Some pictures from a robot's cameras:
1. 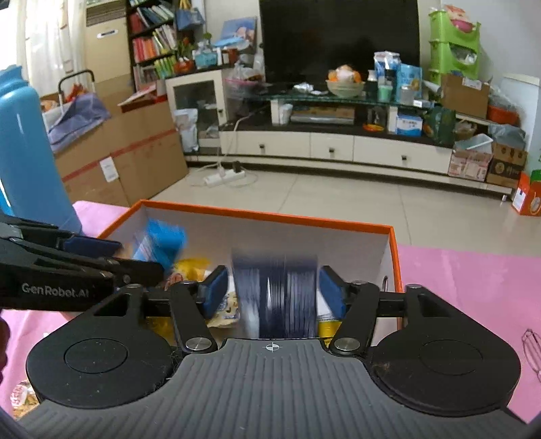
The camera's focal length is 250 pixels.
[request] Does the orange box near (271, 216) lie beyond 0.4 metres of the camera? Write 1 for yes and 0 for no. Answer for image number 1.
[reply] 0
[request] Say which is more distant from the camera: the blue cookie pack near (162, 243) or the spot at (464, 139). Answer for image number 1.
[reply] The spot at (464, 139).
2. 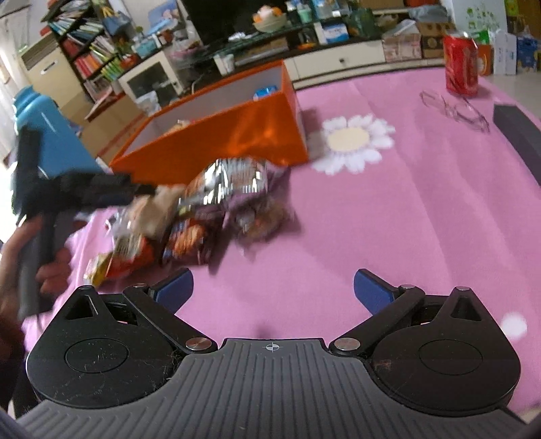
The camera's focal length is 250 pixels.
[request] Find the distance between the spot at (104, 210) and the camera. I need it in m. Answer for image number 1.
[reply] About 0.47 metres.
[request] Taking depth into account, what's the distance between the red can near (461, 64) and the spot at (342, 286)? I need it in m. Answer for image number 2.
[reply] About 0.39 metres.
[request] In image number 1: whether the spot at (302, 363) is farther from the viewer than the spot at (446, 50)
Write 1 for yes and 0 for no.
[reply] 0
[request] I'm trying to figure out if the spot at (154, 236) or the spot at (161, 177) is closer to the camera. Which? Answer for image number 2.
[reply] The spot at (154, 236).
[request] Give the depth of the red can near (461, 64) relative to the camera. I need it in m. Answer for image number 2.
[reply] About 0.27 metres.
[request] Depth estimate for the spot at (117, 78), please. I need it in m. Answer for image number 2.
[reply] About 1.48 metres.
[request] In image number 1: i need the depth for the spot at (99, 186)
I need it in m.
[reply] About 1.13 metres.
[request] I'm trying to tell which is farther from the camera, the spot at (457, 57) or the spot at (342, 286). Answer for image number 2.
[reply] The spot at (457, 57).
